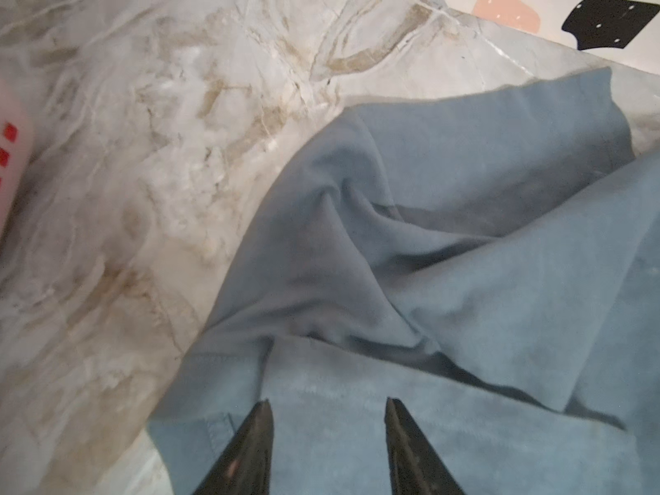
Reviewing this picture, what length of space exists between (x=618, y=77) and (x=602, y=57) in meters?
0.019

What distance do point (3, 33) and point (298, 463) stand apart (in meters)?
0.249

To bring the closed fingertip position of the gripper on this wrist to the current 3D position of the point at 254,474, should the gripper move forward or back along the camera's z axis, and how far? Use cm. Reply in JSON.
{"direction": "back", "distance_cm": 2.1}

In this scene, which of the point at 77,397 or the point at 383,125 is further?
the point at 383,125

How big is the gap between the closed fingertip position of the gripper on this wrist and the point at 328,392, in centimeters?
4.9

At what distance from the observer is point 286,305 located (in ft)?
0.469

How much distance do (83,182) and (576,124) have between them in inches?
11.68

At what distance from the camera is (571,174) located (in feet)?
0.597

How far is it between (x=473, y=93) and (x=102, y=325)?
0.242 m

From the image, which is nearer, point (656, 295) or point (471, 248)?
point (471, 248)

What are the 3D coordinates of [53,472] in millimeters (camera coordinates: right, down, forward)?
(-120, 91, 117)

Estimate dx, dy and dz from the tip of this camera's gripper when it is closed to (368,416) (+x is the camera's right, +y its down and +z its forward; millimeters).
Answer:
(20, 27, 47)

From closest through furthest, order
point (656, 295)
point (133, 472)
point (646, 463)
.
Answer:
1. point (133, 472)
2. point (646, 463)
3. point (656, 295)

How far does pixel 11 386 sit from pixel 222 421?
9.1cm

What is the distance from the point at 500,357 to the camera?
0.143m

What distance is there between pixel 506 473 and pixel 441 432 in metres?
0.038

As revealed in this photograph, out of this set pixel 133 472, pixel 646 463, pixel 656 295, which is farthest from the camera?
pixel 656 295

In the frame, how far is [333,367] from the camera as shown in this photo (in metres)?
0.141

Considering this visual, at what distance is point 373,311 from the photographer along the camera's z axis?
148 millimetres

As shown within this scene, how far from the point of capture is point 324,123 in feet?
0.539

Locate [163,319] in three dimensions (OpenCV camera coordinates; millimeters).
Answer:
(-80, 33, 134)

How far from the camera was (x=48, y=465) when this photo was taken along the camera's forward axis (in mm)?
117

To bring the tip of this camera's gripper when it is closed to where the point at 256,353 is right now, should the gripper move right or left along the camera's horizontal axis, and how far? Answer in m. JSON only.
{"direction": "left", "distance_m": 0.036}

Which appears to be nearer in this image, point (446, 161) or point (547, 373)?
point (547, 373)

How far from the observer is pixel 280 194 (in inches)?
5.94

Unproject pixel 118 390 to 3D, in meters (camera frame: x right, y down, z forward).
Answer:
(-0.097, 0.061, 0.126)

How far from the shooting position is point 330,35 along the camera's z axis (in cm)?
17.4
